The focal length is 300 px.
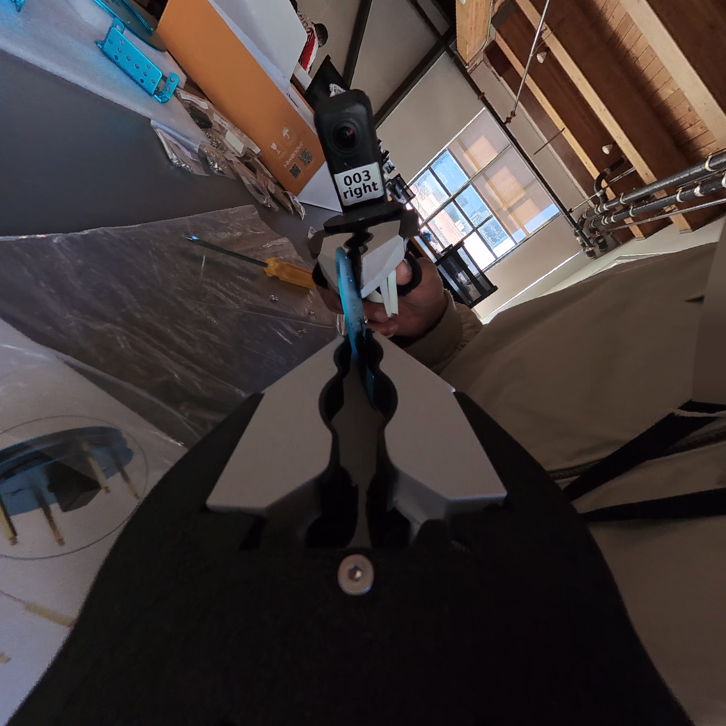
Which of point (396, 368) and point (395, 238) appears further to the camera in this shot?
point (395, 238)

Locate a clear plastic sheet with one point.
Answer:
(137, 294)

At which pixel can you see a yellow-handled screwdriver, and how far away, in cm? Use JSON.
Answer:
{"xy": [290, 273], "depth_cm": 29.5}

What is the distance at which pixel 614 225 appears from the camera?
4.31 m

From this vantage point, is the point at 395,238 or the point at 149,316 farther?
the point at 395,238

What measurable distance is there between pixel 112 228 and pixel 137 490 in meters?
0.15

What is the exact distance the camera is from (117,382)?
5.15 inches

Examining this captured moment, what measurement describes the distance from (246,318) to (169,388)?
0.09 metres

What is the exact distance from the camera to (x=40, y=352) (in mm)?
116

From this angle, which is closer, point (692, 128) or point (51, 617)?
point (51, 617)

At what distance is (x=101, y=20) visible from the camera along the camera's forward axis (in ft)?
0.95

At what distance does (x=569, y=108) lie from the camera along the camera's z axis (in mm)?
4087

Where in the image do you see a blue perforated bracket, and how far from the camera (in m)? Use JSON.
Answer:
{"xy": [133, 67], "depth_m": 0.282}

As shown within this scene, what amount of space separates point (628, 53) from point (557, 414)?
16.631ft

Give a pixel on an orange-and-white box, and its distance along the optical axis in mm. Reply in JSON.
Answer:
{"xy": [235, 78], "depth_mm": 425}

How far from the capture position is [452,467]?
72 millimetres

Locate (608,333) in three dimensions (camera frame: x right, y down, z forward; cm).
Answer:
(21.4, -2.6, 26.6)

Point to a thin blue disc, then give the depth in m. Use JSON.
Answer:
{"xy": [349, 294], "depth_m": 0.149}

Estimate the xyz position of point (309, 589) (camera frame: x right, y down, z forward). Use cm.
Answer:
(-0.8, 3.6, 4.8)

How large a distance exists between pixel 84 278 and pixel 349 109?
20.9 centimetres

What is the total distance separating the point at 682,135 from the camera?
318.2 centimetres

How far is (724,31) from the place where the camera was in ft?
7.68
